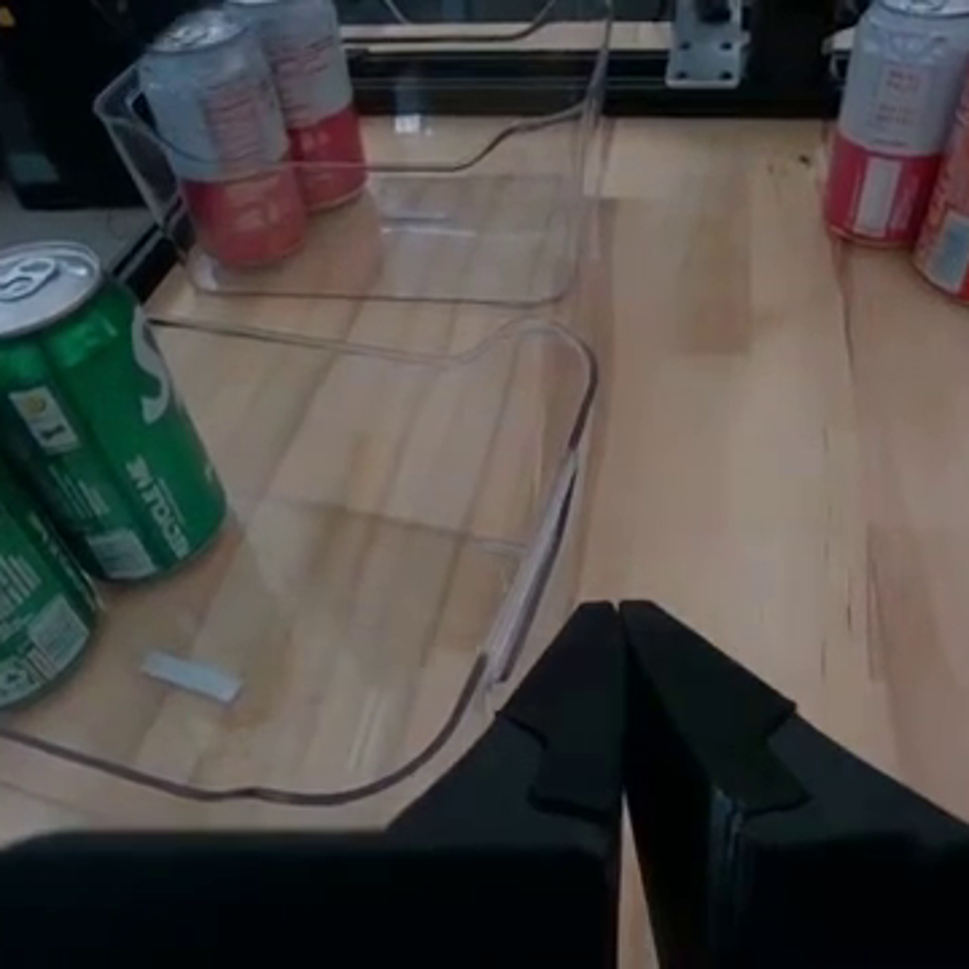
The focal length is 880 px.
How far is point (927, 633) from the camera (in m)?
0.32
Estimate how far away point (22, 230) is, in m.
2.35
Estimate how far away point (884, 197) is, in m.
0.46
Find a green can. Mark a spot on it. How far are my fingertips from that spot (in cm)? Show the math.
Where the fingertips would meet: pixel (606, 646), depth ≈ 11.0 cm
Green can: pixel (49, 353), depth ≈ 26.9 cm
Ahead = object depth - fingertip depth = 26.9 - 11.0 = 15.9 cm
Right of the fingertips ≈ -15.8 cm
Down from the fingertips ≈ -6.2 cm
Straight-line distance = √(ahead² + right² + down²) = √(15.9² + (-15.8)² + (-6.2)²) = 23.3 cm
